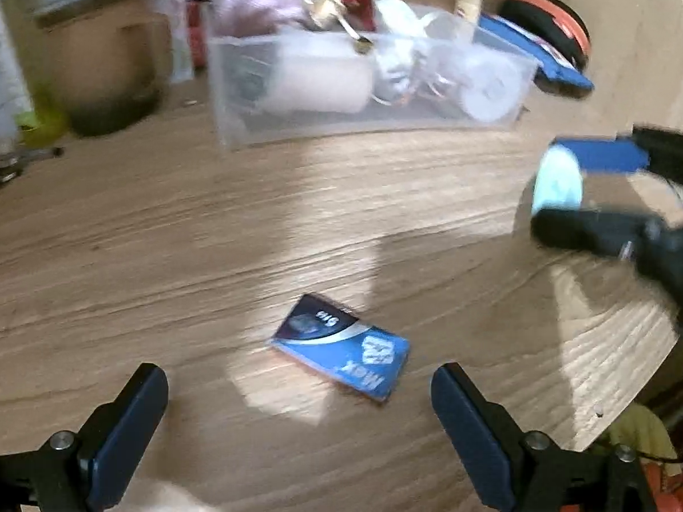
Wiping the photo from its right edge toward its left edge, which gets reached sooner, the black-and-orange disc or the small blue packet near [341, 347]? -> The black-and-orange disc.
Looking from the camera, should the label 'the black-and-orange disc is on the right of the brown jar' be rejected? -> No.
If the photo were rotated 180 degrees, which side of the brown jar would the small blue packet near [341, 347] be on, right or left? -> Left.
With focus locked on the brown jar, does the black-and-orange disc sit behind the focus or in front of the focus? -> Behind the focus.
